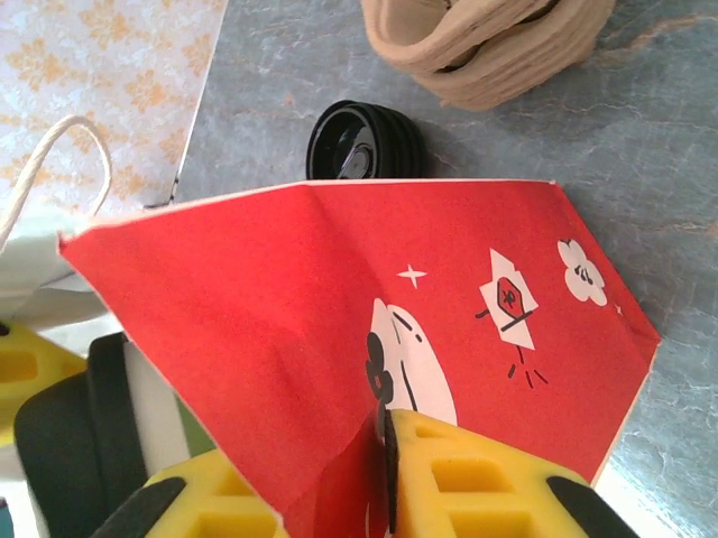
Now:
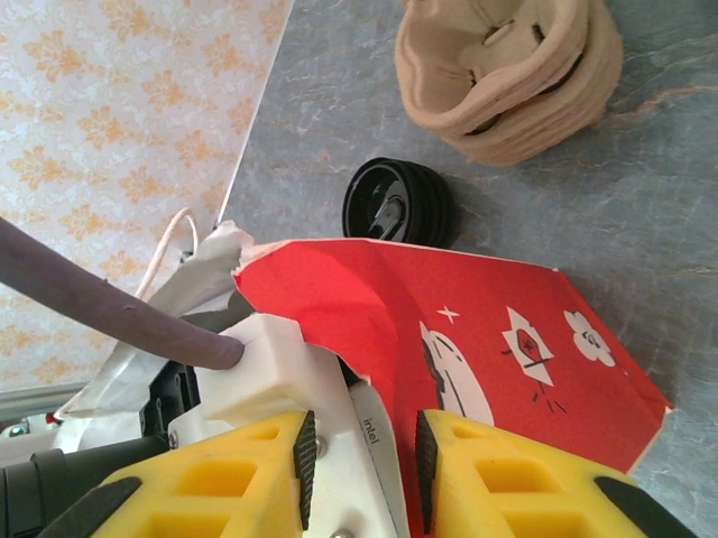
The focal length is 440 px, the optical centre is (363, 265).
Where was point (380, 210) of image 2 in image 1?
[347, 159]
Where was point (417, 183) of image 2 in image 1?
[386, 129]
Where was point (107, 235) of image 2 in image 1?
[56, 189]
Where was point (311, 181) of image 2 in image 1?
[275, 127]
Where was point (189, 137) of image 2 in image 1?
[140, 78]
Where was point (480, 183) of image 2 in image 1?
[456, 129]
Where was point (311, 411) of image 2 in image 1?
moved
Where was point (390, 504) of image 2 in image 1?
moved
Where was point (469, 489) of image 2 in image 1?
on the gripper
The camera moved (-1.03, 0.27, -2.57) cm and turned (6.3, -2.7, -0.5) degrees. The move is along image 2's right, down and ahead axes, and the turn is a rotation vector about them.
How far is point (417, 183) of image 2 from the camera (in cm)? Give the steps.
In image 1: (386, 129)
Lens distortion: small
Corrected for the turn = (386, 129) rotated by (-6.3, 2.7, 0.5) degrees = (407, 180)
Disparity in x = 407 - 417 = -10 px
Pixels from centre = 407 - 363 = 44 px
Depth = (focal length · move right - pixels from centre · move ahead) / disparity = (440 · (-1.03) - 44 · (-2.57)) / (-10) = (-453.2 - (-113.08)) / (-10) = -340.12 / (-10) = 34.0 cm
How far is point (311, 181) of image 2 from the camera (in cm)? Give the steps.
In image 1: (275, 127)
Lens distortion: small
Corrected for the turn = (275, 127) rotated by (-6.3, 2.7, 0.5) degrees = (299, 179)
Disparity in x = 299 - 311 = -12 px
Pixels from centre = 299 - 363 = -64 px
Depth = (focal length · move right - pixels from centre · move ahead) / disparity = (440 · (-1.03) - (-64) · (-2.57)) / (-12) = (-453.2 - 164.48) / (-12) = -617.68 / (-12) = 51.5 cm
